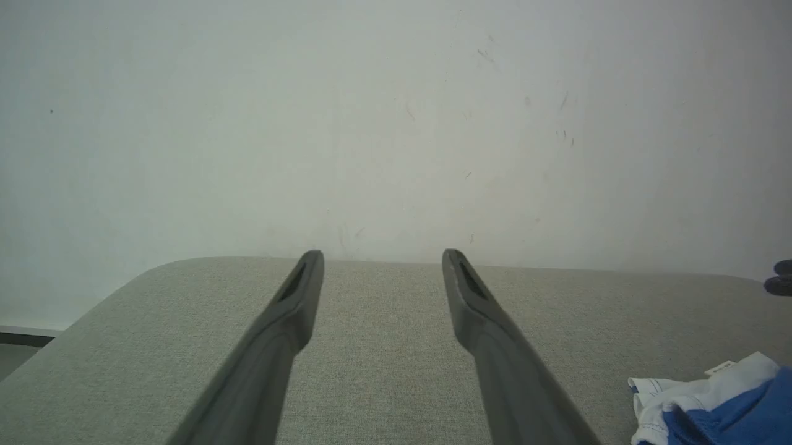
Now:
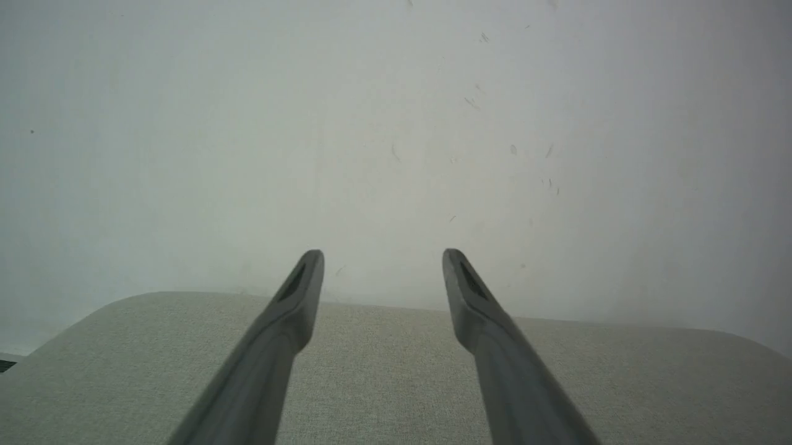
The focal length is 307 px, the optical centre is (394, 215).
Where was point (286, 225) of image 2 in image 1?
[304, 188]
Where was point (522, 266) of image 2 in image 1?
[535, 219]
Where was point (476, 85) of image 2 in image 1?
[489, 36]
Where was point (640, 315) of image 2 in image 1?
[650, 263]
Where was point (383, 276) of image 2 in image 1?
[401, 234]
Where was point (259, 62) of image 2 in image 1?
[268, 23]
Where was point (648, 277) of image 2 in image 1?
[659, 226]
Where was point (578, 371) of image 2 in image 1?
[593, 307]
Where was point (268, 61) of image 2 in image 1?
[277, 22]
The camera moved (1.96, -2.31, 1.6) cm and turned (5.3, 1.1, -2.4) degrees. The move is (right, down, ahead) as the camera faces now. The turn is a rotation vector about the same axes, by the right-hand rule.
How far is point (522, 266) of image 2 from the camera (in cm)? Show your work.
Same point in image 1: (535, 219)
Lens distortion: small
With the camera's turn undone = (535, 219) rotated by (-5.3, -1.1, 2.4) degrees = (528, 253)
Shift in y = 253 - 266 = -13 px
Pixels from centre = 253 - 215 = 38 px
Depth = (focal length · move down - pixels from centre · move ahead) / shift = (307 · (-2.31) - 38 · 1.6) / (-13) = (-709.17 - 60.8) / (-13) = -769.97 / (-13) = 59.2 cm
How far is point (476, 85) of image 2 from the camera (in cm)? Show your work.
Same point in image 1: (489, 36)
Lens distortion: small
With the camera's turn undone = (489, 36) rotated by (-5.3, -1.1, 2.4) degrees = (485, 77)
Shift in x = 485 - 476 = 9 px, too small to triangulate
Estimated depth ≈ 49.2 cm
